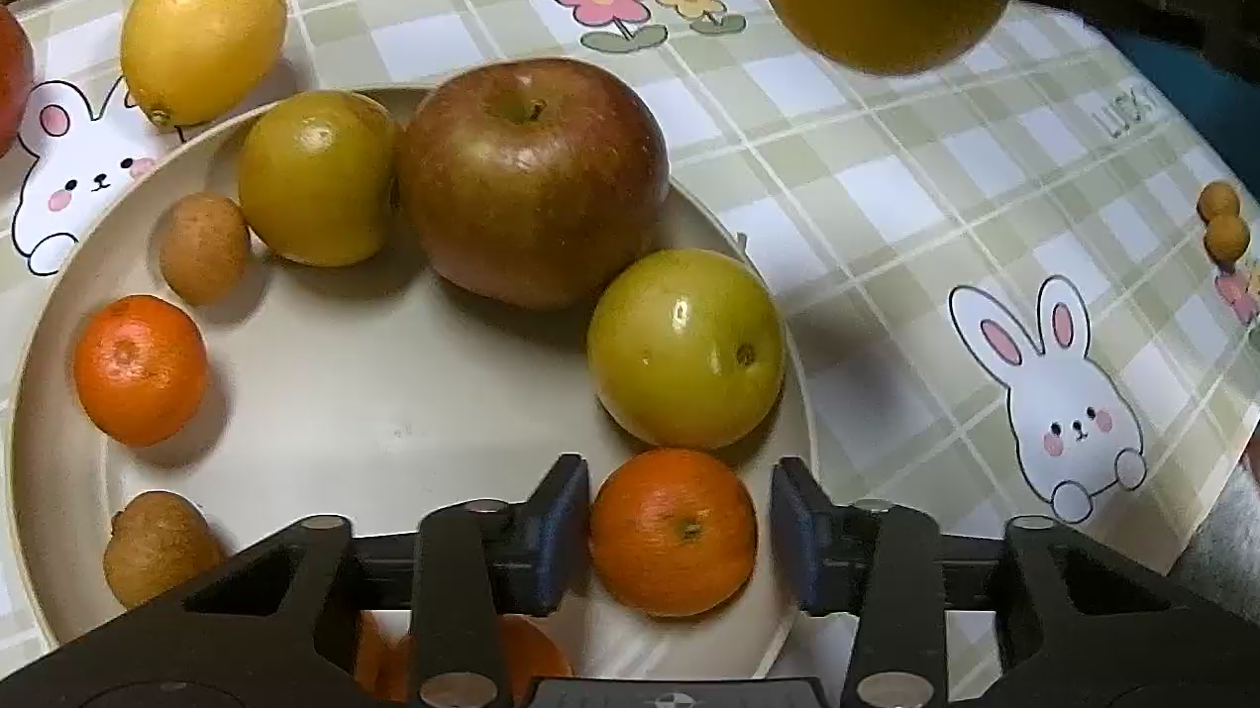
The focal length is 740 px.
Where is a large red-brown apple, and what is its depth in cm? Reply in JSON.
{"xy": [532, 167], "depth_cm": 15.5}
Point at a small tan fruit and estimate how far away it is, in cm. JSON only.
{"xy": [202, 252], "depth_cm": 15.8}
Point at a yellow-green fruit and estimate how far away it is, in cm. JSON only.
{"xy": [318, 154], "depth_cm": 16.0}
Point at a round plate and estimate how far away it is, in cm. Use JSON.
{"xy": [372, 391], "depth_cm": 17.5}
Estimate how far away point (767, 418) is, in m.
0.180
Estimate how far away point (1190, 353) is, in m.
0.279
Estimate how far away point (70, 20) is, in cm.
21.1
